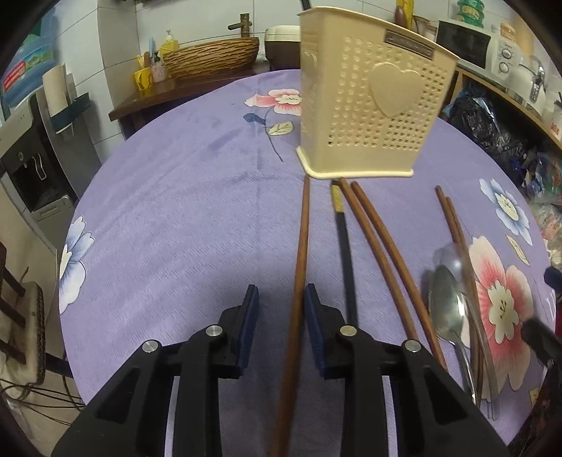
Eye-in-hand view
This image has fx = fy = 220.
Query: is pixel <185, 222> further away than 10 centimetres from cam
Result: yes
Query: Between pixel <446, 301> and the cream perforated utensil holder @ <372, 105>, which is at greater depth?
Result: cream perforated utensil holder @ <372, 105>
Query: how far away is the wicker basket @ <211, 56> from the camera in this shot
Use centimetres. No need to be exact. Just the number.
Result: 48
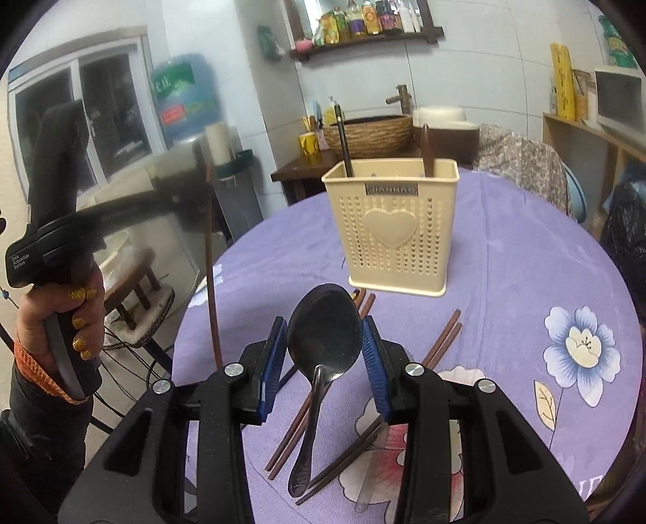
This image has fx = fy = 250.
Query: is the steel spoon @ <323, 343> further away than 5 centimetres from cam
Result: yes
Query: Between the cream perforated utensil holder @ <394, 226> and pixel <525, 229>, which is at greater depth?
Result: pixel <525, 229>
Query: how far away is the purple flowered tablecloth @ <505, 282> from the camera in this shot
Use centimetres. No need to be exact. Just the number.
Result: 27
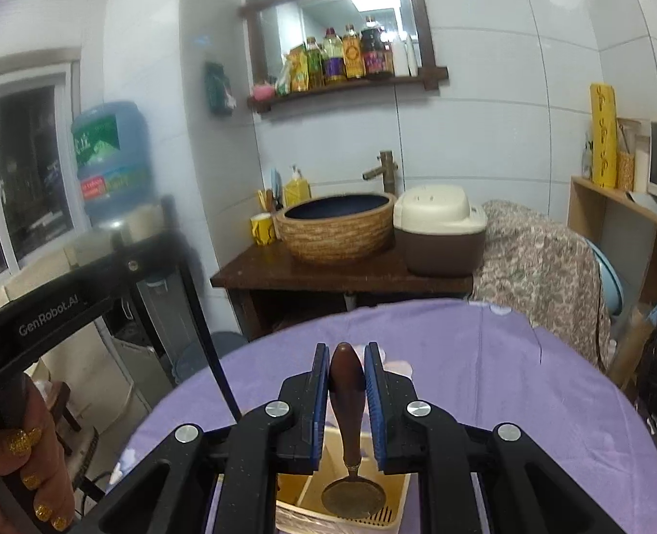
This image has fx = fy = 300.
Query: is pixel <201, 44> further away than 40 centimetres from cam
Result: yes
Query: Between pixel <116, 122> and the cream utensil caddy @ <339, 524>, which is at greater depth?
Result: pixel <116, 122>
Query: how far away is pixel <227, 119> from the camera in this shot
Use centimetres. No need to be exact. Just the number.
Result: 95
